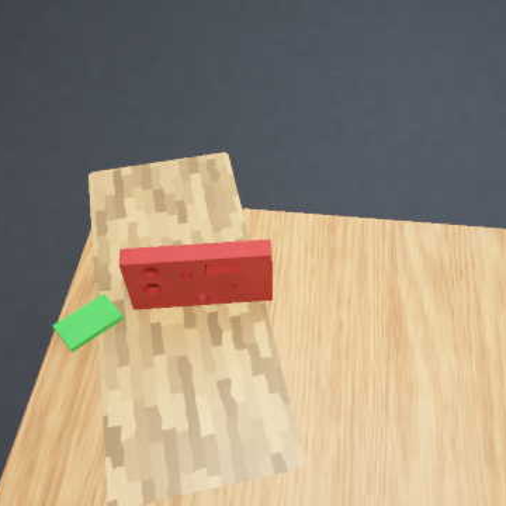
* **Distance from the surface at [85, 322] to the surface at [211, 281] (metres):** 0.200
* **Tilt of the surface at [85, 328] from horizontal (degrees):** 1
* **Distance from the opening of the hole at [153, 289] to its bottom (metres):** 0.012
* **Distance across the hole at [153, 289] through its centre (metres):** 0.028
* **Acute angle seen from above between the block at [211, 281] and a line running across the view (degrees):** 3
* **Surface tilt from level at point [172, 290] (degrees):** 90
